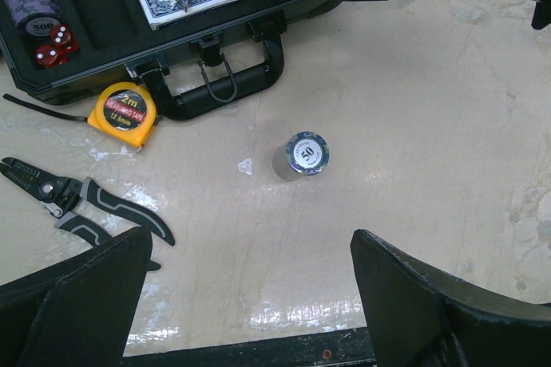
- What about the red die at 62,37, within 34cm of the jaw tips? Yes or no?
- Yes
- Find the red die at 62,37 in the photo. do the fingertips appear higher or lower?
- Lower
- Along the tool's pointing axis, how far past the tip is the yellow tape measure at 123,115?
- 182mm
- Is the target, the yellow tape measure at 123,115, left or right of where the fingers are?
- Left
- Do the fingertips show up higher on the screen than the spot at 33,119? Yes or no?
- No
